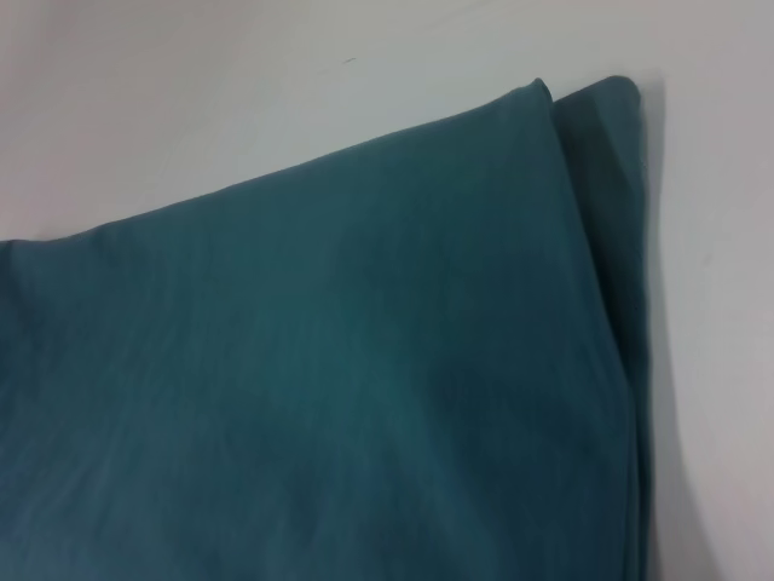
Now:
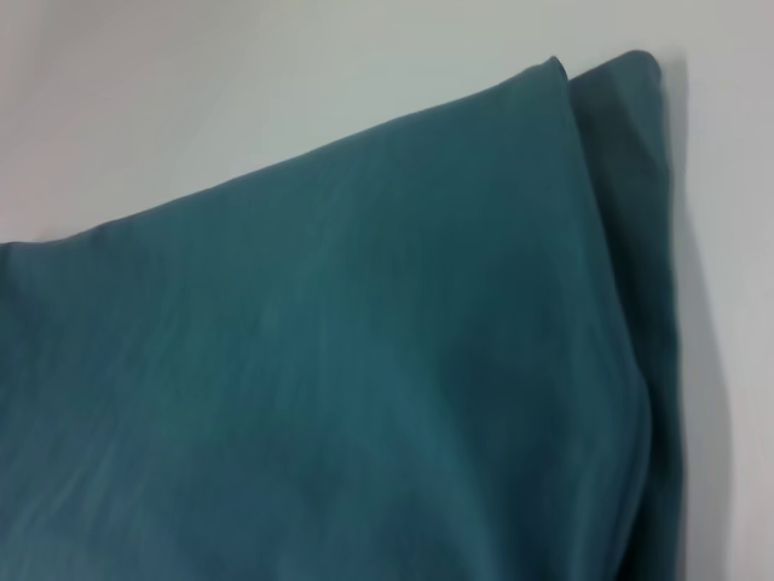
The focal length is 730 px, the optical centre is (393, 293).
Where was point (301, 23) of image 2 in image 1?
[297, 30]
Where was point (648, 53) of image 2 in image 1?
[628, 79]
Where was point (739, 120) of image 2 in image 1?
[712, 146]
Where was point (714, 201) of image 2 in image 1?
[686, 223]
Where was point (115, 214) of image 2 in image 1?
[115, 215]
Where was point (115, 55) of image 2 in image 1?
[113, 53]
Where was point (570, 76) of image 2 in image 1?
[555, 98]
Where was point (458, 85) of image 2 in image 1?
[449, 100]
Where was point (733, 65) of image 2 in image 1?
[708, 92]
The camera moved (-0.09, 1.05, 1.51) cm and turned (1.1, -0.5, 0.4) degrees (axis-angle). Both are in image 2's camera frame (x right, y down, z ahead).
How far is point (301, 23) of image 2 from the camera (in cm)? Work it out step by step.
Match in image 1: (297, 30)
Lens distortion: small
Without the rotation = (297, 30) rotated by (-1.1, 0.5, -0.4) degrees = (302, 47)
Parallax in y = 47 - 23 = 24 px
Pixels from centre = 47 - 293 = -246 px
Depth = (focal length · move down - pixels from centre · move ahead) / parallax = (730 · 1.05 - (-246) · 1.51) / 24 = (766.5 - (-371.46)) / 24 = 1137.96 / 24 = 47.4 cm
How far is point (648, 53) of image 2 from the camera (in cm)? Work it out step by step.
Match in image 1: (628, 79)
Lens distortion: small
Without the rotation = (628, 79) rotated by (-1.1, 0.5, -0.4) degrees = (632, 92)
Parallax in y = 92 - 53 = 39 px
Pixels from centre = 92 - 293 = -201 px
Depth = (focal length · move down - pixels from centre · move ahead) / parallax = (730 · 1.05 - (-201) · 1.51) / 39 = (766.5 - (-303.51)) / 39 = 1070.01 / 39 = 27.4 cm
